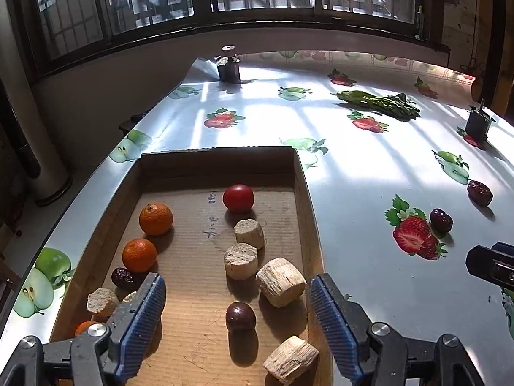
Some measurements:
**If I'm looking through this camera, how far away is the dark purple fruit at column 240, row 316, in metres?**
0.170 metres

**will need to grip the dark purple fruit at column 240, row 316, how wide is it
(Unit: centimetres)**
2.2 centimetres

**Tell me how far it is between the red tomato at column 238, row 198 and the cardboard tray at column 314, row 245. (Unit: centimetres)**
9.3 centimetres

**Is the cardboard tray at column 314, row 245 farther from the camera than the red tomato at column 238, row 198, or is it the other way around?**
the red tomato

